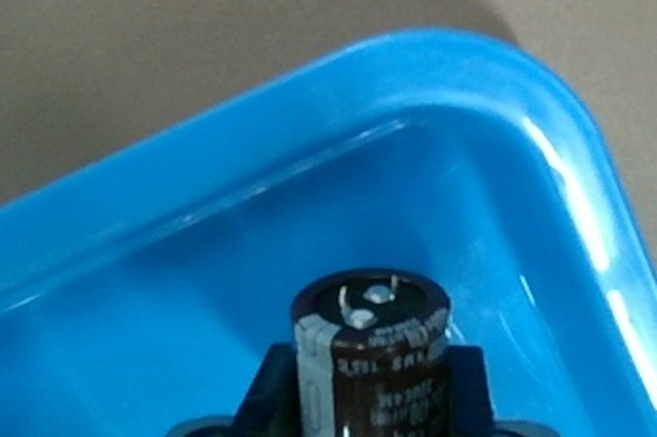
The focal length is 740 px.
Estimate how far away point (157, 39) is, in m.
0.157
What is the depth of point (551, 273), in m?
0.161
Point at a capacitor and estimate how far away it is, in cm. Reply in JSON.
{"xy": [369, 325], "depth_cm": 13.5}
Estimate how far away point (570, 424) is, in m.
0.184
